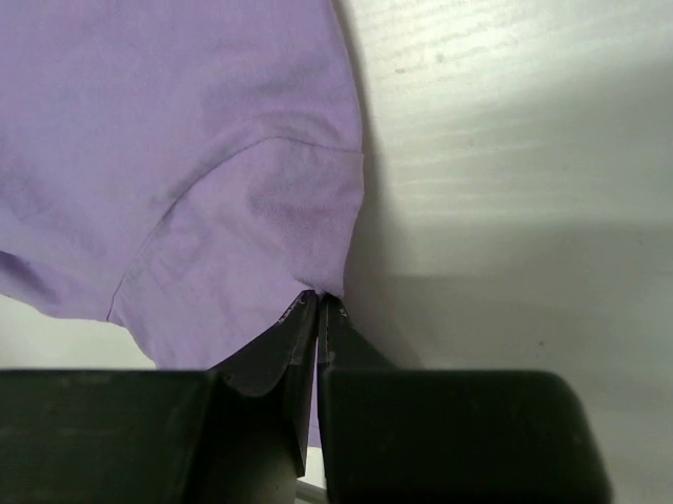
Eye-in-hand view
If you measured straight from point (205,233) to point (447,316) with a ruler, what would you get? about 115 mm
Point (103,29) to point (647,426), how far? about 254 mm
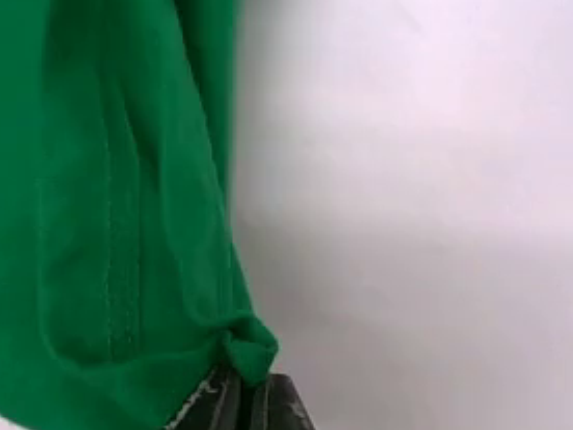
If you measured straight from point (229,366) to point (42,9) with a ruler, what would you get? about 119 mm
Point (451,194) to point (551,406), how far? about 76 mm
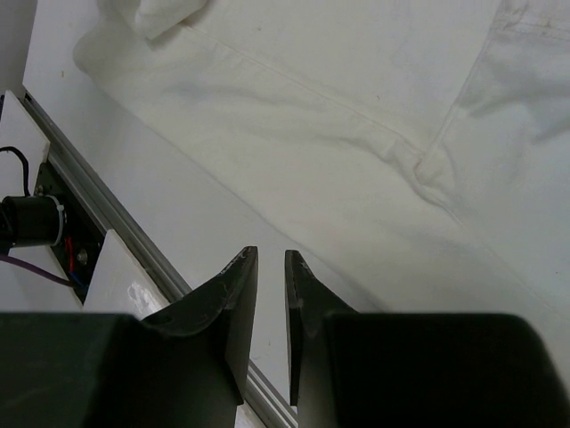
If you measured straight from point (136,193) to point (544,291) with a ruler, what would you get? about 352 mm
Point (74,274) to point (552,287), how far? about 498 mm
